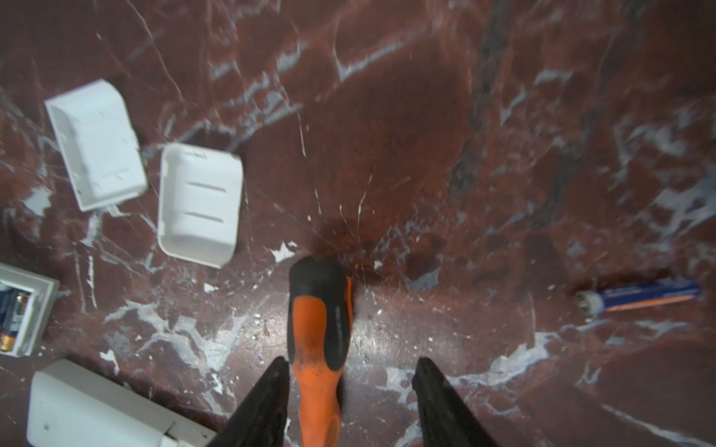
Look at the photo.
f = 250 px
**Question:** If the picture were mirrored horizontally, on which side of the loose battery at (638, 296) would the orange-handled screwdriver at (317, 329) show up, right or left?
**Answer:** right

**Question:** Which vertical rule-of-thirds line is the loose battery at (638, 296) farther from: right or left?
**Answer:** left

